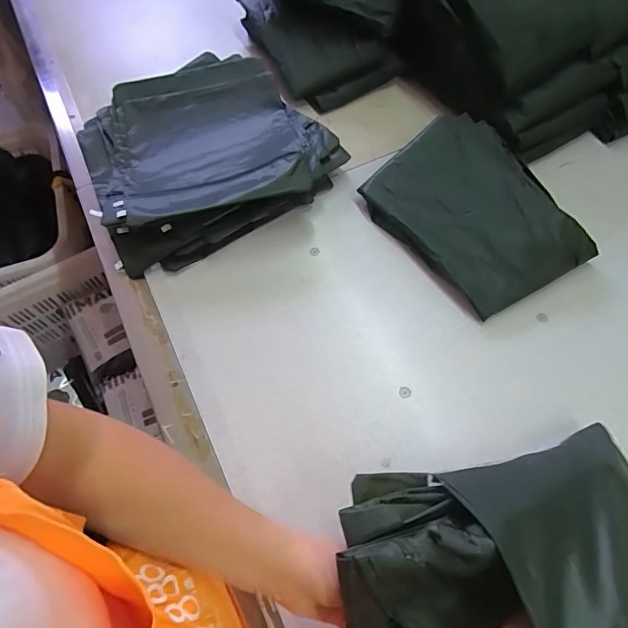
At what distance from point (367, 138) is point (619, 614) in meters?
0.680

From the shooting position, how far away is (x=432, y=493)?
38.3 centimetres

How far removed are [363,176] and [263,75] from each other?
0.270 metres

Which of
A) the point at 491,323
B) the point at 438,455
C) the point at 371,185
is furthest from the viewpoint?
the point at 371,185

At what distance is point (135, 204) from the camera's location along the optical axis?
61.8 cm

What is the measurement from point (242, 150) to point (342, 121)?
20.2cm

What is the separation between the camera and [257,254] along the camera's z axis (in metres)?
0.632

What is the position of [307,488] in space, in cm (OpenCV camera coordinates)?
(-0.8, 19.8, 48.1)

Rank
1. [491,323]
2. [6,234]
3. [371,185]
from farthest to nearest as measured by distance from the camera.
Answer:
1. [6,234]
2. [371,185]
3. [491,323]

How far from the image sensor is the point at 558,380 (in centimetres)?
53.5

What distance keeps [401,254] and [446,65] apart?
0.394m

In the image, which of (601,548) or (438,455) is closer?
(601,548)

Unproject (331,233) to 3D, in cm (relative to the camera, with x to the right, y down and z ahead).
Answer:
(2.6, -12.2, 64.3)

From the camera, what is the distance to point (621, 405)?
0.522 meters

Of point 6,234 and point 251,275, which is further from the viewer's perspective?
point 6,234

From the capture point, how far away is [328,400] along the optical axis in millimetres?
532

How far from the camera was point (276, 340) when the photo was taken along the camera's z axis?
575 millimetres

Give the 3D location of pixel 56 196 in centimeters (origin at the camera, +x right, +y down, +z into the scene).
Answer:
(-75.2, -34.4, 124.4)

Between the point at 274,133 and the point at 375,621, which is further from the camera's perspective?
the point at 274,133

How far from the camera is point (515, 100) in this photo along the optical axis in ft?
2.235

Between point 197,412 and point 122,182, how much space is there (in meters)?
0.391

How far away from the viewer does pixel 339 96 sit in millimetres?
776

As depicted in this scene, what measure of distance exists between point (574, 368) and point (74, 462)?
559 millimetres
